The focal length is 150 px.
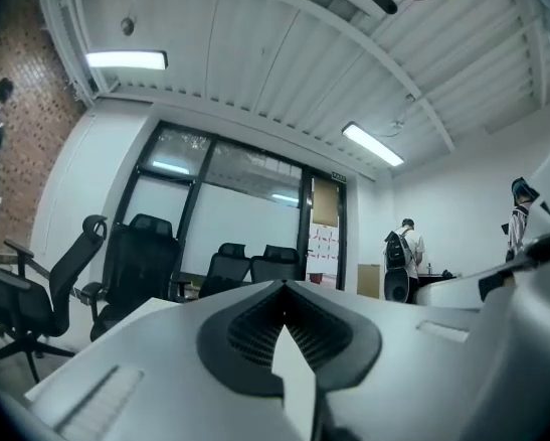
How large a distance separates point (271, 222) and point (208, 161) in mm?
1250

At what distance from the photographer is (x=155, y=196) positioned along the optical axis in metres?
1.644

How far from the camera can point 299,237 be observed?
2270 mm

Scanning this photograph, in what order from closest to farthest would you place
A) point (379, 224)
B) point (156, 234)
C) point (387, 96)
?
1. point (156, 234)
2. point (387, 96)
3. point (379, 224)

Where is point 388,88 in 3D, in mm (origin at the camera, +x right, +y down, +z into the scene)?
(1287, -1477, 1077)

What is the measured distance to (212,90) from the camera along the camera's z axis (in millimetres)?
1503

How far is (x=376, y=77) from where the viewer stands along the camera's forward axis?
39.69 inches

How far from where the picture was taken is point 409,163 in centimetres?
214.6

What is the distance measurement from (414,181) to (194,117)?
383.6 cm

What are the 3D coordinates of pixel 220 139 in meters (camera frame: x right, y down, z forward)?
(-0.848, -1.226, 2.070)

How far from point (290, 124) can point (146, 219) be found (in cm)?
214.7

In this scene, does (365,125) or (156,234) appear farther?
(365,125)

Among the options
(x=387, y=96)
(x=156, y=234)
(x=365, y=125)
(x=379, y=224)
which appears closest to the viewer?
(x=156, y=234)

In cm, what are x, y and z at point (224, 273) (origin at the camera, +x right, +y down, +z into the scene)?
(-51.7, 55.0, 151.0)

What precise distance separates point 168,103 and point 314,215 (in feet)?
9.022

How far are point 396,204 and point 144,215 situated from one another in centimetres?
359.8

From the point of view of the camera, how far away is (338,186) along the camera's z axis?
2.756m

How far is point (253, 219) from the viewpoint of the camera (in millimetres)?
2085

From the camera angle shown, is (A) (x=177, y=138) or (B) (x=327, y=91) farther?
(A) (x=177, y=138)

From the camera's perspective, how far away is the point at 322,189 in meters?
2.599

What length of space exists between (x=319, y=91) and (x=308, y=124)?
1.876 ft

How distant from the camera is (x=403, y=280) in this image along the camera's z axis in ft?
4.166

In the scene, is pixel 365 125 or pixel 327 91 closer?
pixel 327 91
